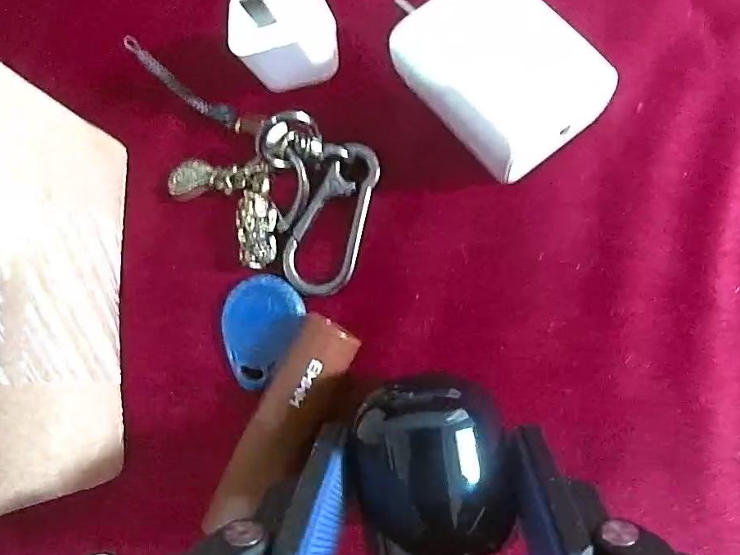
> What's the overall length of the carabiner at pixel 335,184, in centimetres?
4.5 centimetres
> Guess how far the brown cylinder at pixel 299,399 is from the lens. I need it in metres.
0.126 metres
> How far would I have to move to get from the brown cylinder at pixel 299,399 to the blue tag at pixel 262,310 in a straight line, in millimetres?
30 millimetres
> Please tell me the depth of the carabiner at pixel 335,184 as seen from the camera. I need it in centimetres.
13.8 centimetres
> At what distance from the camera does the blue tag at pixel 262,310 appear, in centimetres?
13.9 centimetres
